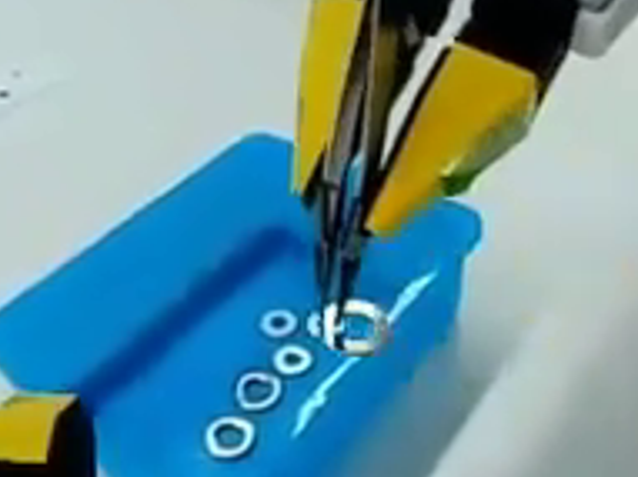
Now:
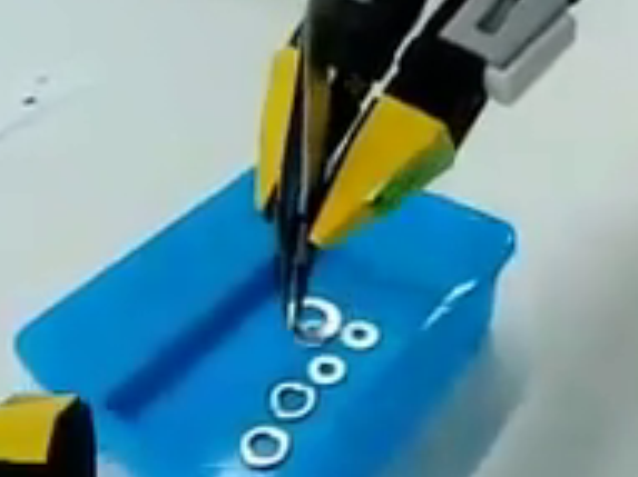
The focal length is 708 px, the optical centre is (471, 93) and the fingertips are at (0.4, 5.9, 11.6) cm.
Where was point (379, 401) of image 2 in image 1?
[344, 392]
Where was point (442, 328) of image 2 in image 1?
[407, 319]
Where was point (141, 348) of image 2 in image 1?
[107, 340]
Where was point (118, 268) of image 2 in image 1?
[83, 259]
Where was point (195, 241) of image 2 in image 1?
[163, 229]
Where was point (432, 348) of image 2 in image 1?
[399, 339]
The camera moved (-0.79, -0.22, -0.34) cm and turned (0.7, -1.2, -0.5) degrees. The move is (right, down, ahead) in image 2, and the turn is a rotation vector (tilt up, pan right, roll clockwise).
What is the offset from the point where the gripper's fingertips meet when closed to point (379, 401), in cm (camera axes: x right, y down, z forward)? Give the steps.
In image 1: (344, 392)
Lens distortion: too large to triangulate
Estimated depth ≈ 21.2 cm
Right of the camera ≈ -3.0 cm
Down from the camera ≈ 10.0 cm
From the fingertips = (right, down, depth) − fingertips = (-3.0, 10.0, 21.2) − (0.4, 5.9, 11.6) = (-3.4, 4.1, 9.6) cm
Is that point where the fingertips would close? no
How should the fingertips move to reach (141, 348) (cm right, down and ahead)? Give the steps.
In image 1: (107, 340)
Lens distortion: too large to triangulate
Estimated depth ≈ 25.4 cm
Right of the camera ≈ -13.5 cm
Down from the camera ≈ 10.5 cm
From the fingertips = (right, down, depth) − fingertips = (-13.5, 10.5, 25.4) − (0.4, 5.9, 11.6) = (-13.9, 4.6, 13.8) cm
Is that point where the fingertips would close? no
